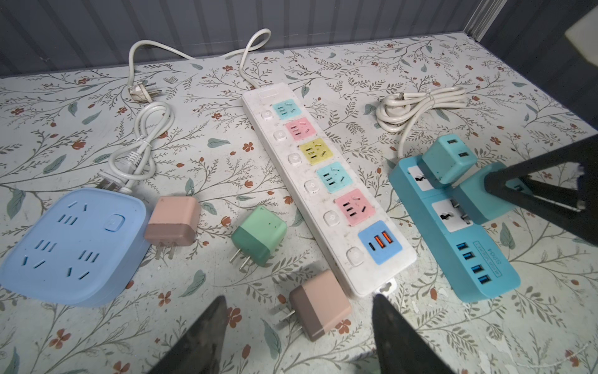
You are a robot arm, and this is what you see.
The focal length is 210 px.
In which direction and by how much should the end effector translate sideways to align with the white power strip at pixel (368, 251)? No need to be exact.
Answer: About 0.07 m right.
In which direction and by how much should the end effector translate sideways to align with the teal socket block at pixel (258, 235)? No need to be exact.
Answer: About 0.04 m left.
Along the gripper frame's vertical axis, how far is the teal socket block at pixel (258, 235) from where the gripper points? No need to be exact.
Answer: It's 0.05 m down in the gripper's frame.
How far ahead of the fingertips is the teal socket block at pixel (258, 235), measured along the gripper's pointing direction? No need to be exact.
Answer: 0.11 m forward.
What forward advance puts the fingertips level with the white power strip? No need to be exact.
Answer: Approximately 0.10 m.
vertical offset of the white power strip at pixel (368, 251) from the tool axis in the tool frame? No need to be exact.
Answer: It's 0.06 m down.
